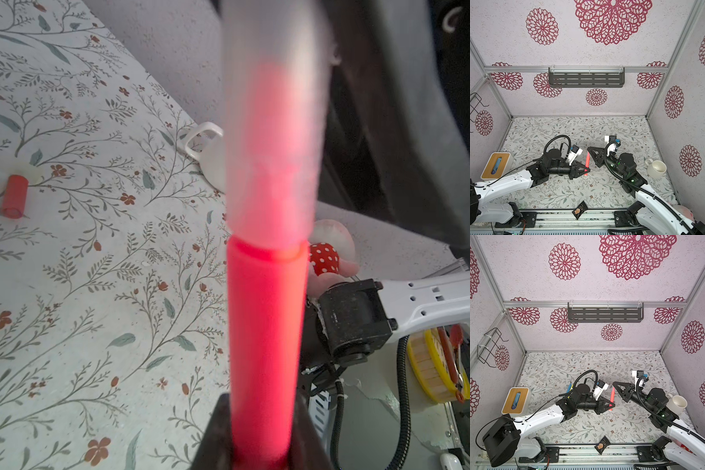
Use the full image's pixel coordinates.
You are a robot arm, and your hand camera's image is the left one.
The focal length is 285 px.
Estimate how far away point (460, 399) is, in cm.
61.6
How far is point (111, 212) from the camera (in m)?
0.340
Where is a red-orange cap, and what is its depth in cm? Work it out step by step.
Pixel: (15, 197)
Endpoints: (11, 218), (18, 175)
Span in the image = √((18 - 11)² + (218 - 175)²) = 44 px
Physical span ≈ 4.2 cm
Depth = focal length · physical span / span in the image = 285 · 4.2 / 44 = 27.2 cm
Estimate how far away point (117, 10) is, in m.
0.552
